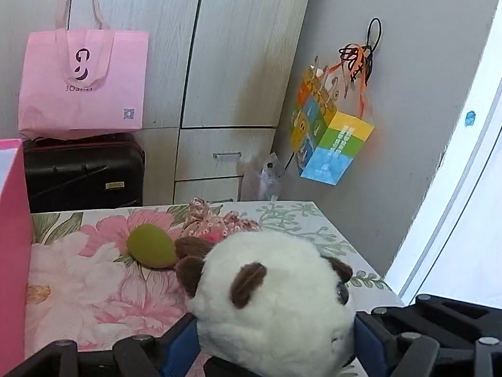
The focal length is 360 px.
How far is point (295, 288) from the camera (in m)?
0.14
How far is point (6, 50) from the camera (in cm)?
63.5
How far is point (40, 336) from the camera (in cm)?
24.8
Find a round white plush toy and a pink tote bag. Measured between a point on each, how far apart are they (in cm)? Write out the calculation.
Round white plush toy: pixel (271, 304), depth ≈ 13.3 cm
Pink tote bag: pixel (81, 78), depth ≈ 70.8 cm
Difference in the image plane ≈ 60.7 cm
Depth difference = 70.8 - 13.3 = 57.5 cm
Total distance = √(difference in the image plane² + depth difference²) = √(60.7² + 57.5²) = 83.6 cm
